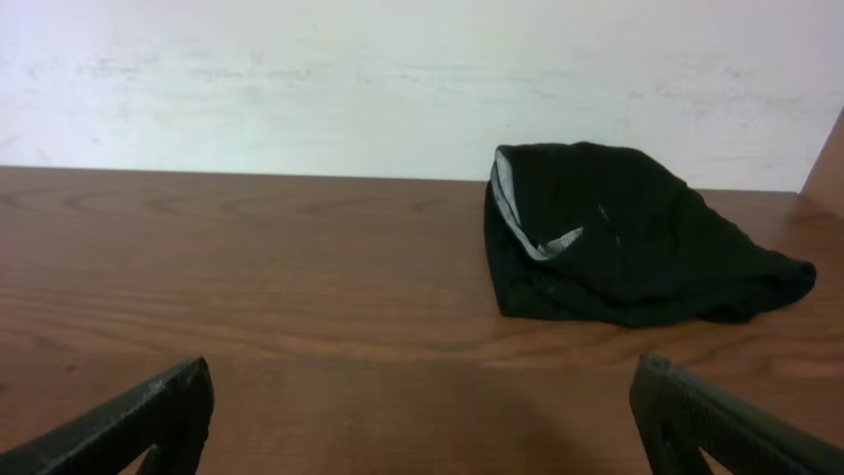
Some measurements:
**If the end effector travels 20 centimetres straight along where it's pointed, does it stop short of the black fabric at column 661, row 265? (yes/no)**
Yes

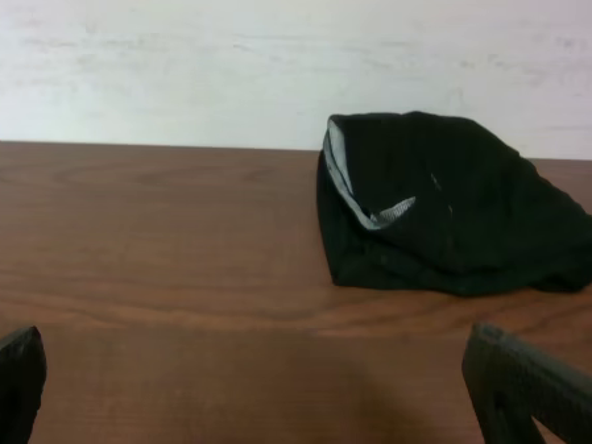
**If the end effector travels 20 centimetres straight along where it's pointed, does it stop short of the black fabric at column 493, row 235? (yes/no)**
Yes

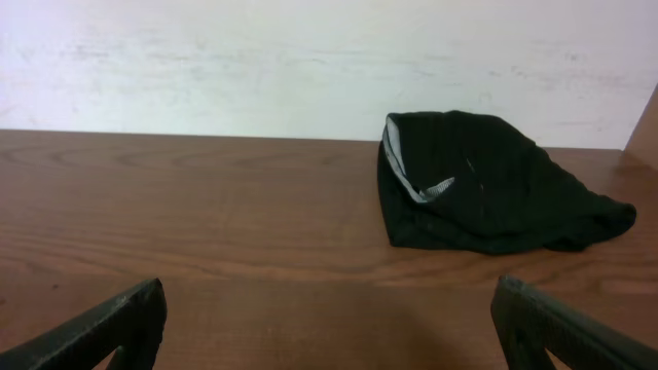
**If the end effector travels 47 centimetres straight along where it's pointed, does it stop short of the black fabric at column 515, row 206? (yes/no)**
No

